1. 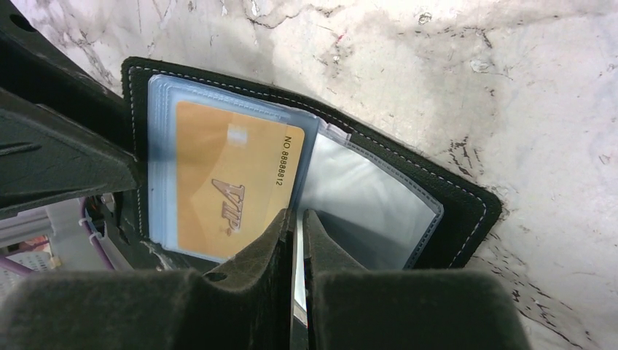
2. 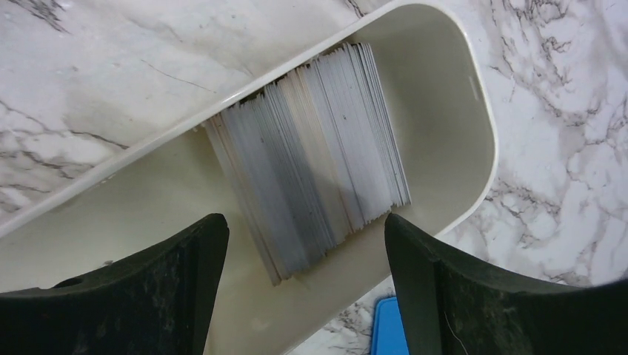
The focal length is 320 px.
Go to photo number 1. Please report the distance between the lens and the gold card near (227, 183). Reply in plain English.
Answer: The gold card near (227, 183) has a depth from the camera of 14.8 centimeters.
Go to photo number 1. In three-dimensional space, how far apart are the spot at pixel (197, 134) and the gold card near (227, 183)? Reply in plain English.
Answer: A string stretched from the spot at pixel (197, 134) to the gold card near (227, 183) would measure 2.6 centimeters.
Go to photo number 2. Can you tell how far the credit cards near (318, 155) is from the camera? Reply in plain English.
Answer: The camera sees the credit cards near (318, 155) at a depth of 15.5 centimeters.
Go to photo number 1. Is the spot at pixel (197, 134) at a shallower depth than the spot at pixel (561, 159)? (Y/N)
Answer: N
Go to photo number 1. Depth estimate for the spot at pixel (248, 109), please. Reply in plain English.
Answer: From the look of it, the spot at pixel (248, 109) is 12.9 centimeters from the camera.
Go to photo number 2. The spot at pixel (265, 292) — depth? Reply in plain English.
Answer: The camera's distance to the spot at pixel (265, 292) comes out to 17.7 centimeters.
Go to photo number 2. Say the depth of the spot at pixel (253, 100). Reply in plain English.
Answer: The range from the camera to the spot at pixel (253, 100) is 14.1 centimeters.
